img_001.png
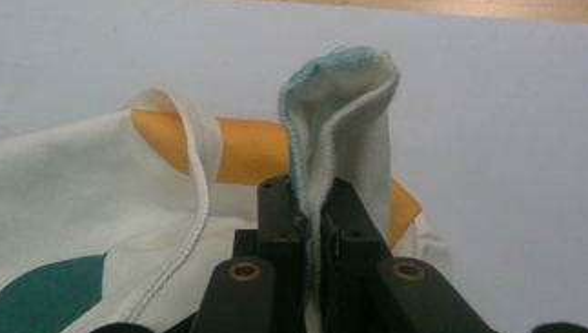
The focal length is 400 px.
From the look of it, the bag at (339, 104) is 0.10 m from the camera.
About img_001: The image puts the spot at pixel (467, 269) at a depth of 0.21 m.
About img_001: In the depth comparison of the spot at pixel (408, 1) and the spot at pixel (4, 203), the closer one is the spot at pixel (4, 203).
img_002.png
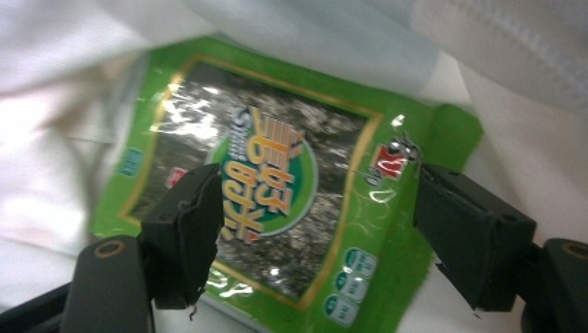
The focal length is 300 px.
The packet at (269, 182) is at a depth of 0.13 m.
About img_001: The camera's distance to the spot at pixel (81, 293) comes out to 0.21 m.
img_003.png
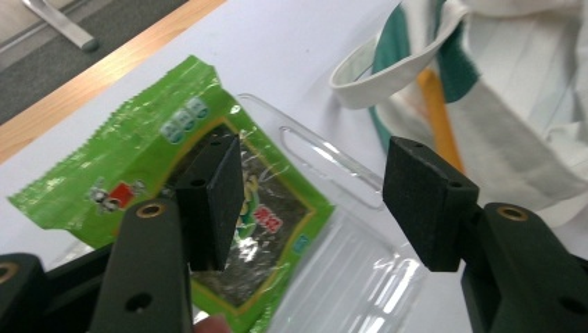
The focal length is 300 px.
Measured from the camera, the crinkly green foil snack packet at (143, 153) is 0.15 m away.
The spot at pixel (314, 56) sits 0.33 m from the camera.
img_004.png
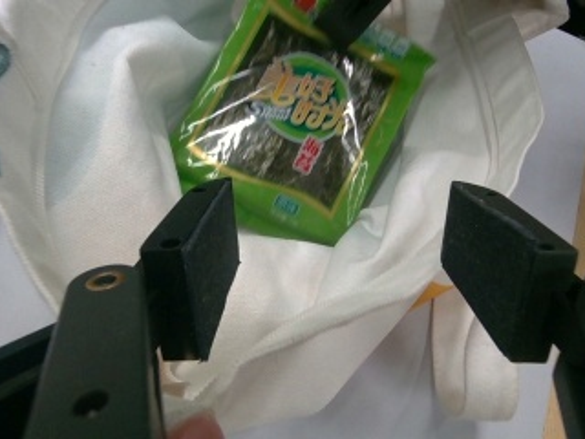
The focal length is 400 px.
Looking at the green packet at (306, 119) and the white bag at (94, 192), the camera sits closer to the white bag.
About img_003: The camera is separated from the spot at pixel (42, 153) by 0.27 m.
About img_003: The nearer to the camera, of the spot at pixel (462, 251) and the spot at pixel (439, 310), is the spot at pixel (462, 251).
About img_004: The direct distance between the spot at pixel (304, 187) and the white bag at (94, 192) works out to 0.11 m.
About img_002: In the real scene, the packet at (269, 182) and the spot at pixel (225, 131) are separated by 0.03 m, point to point.
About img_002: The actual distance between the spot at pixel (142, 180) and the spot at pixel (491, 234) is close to 0.13 m.
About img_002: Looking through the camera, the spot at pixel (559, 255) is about 0.06 m away.
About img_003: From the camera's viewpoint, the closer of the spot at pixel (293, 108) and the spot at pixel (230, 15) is the spot at pixel (293, 108).
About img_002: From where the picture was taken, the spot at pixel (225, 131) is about 0.14 m away.
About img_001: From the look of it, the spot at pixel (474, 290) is 0.21 m from the camera.
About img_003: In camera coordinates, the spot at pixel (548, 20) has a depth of 0.34 m.
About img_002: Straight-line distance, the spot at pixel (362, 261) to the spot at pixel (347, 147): 0.05 m.
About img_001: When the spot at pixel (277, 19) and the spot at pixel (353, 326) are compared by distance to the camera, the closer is the spot at pixel (353, 326).
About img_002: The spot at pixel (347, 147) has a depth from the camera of 0.13 m.
